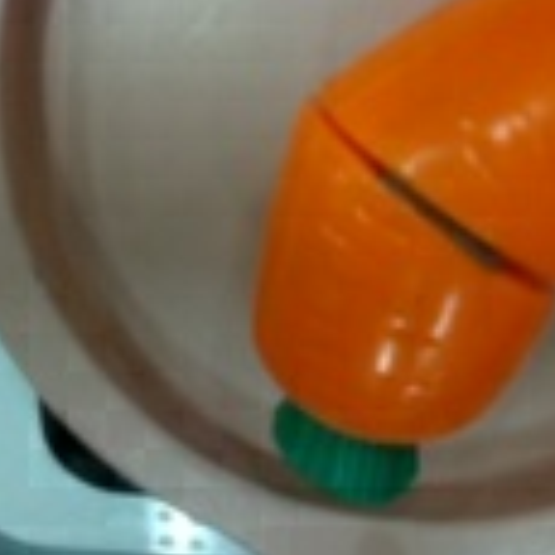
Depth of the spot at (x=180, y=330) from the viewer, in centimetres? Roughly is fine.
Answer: 11 cm
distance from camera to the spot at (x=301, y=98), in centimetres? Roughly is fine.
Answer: 10 cm
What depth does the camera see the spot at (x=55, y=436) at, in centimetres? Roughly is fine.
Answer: 14 cm
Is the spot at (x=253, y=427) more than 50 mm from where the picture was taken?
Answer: yes
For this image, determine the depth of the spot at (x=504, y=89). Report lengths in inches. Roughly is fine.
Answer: 3 in
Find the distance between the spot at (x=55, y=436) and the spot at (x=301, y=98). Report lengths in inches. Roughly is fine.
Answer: 3 in
